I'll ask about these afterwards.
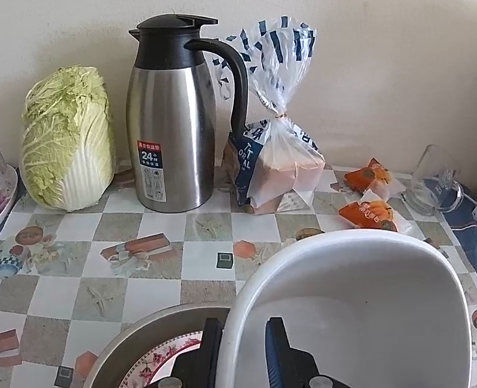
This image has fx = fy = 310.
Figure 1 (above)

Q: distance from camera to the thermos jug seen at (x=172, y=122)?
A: 14 inches.
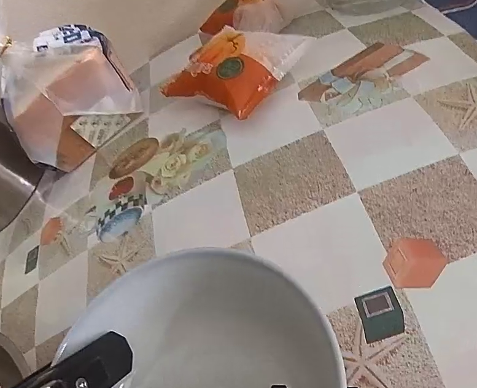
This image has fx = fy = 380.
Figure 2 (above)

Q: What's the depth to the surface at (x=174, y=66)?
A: 16 inches.
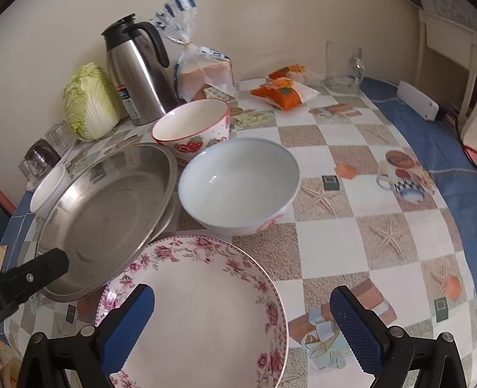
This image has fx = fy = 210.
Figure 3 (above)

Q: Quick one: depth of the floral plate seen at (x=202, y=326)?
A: 6 inches.
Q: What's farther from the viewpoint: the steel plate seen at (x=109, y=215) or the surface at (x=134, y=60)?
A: The surface at (x=134, y=60).
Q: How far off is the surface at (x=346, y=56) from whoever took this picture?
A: 14 inches.
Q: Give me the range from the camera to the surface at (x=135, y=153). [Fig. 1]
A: 16 inches.
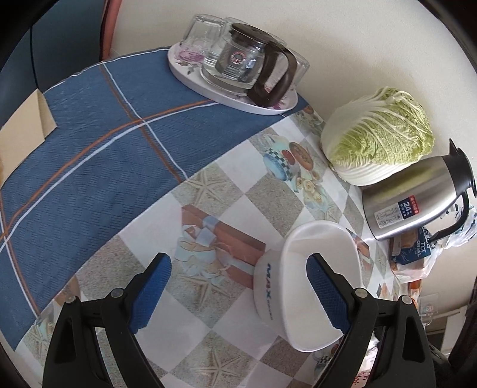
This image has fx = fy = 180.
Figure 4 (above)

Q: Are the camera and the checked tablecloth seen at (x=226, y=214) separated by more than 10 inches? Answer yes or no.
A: No.
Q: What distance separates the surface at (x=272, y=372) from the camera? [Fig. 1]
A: 3 inches.
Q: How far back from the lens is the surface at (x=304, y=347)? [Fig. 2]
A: 5 inches.
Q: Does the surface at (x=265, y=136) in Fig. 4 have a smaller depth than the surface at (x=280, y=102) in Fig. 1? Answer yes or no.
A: Yes.
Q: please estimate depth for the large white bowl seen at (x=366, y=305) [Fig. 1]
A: 5 inches.
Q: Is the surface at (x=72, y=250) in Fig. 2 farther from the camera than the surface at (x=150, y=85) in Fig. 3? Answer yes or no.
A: No.
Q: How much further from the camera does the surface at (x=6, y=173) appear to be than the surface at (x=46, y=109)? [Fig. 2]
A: 3 inches.
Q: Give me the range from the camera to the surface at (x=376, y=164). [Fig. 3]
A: 9 inches.
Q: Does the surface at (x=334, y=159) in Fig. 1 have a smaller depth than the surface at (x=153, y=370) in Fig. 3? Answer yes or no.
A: No.
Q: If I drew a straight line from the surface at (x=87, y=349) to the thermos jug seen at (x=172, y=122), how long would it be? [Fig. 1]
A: 11 inches.
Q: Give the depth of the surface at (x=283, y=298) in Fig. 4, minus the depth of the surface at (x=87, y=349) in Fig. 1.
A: -6 inches.
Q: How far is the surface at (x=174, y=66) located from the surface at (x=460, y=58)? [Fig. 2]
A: 11 inches.
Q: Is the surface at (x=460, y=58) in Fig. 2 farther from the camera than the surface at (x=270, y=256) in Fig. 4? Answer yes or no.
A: Yes.
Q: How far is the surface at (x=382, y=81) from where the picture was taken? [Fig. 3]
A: 16 inches.
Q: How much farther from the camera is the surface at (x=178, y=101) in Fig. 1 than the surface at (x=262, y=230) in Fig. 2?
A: 5 inches.
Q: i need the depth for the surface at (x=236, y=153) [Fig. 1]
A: 17 inches.
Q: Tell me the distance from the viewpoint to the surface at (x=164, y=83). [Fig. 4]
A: 8 inches.
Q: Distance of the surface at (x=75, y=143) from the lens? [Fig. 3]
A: 20 inches.
